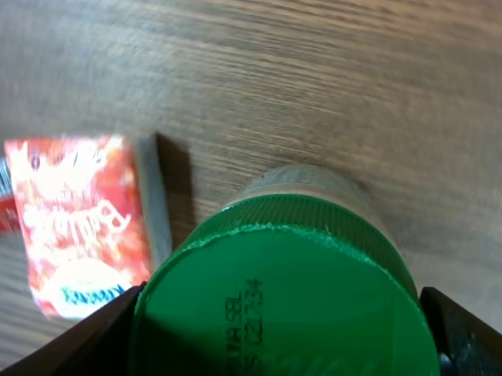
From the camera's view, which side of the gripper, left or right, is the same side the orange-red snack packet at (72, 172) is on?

Left.

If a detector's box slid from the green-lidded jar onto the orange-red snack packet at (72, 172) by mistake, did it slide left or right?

Left.

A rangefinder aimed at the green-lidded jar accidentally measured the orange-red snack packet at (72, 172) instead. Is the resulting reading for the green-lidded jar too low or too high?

Too high.

